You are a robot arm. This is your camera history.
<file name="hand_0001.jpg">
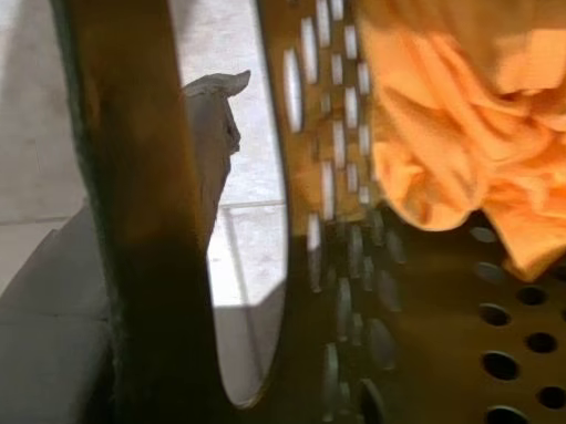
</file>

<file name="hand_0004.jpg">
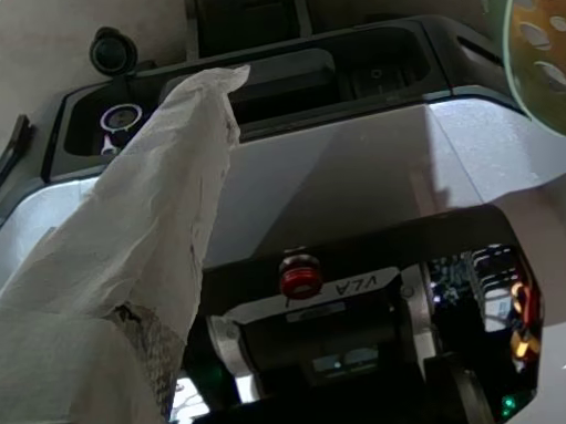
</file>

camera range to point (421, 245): 46 cm.
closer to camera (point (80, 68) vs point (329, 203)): Point (329, 203).
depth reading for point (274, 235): 44 cm.
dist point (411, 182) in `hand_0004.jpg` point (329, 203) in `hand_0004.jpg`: 5 cm.
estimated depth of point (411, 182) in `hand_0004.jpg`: 42 cm.
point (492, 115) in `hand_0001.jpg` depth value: 27 cm.
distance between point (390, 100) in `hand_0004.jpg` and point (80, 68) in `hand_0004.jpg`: 37 cm.
